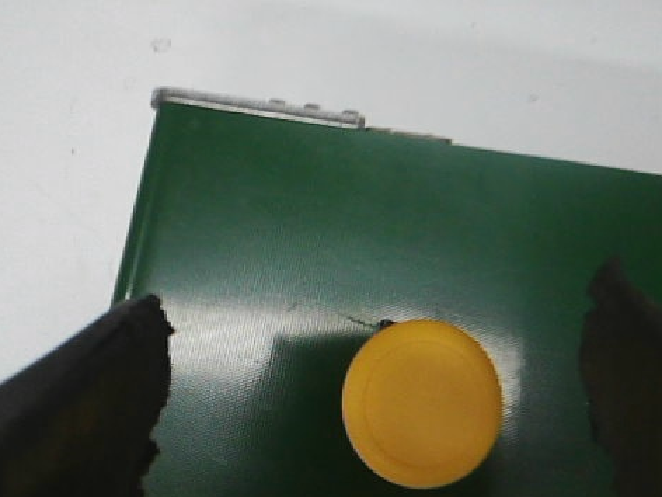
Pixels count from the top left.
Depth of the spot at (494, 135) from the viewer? Around 31.4 centimetres.
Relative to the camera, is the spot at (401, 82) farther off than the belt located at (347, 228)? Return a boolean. True
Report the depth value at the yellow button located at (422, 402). Somewhere near 16.0 centimetres.
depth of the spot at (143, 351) Somewhere near 11.4 centimetres.
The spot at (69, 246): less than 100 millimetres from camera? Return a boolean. False
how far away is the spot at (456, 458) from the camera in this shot 15.7 centimetres from the camera.
